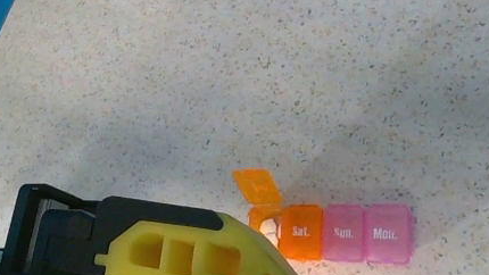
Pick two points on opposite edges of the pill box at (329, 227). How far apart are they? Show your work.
Actual size ≈ 11.7 cm
Endpoints: (251, 207), (412, 248)
Size in the image = √((412 − 251)² + (248 − 207)²) = 166 px
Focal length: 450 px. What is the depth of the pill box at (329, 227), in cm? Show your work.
Distance = focal length × actual size / size in the image = 450 × 11.7 / 166 = 31.7 cm
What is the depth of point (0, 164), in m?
0.54
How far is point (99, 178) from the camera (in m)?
0.46
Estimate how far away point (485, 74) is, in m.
0.30
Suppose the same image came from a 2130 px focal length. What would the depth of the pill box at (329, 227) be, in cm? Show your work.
Distance = focal length × actual size / size in the image = 2130 × 11.7 / 166 = 150.1 cm
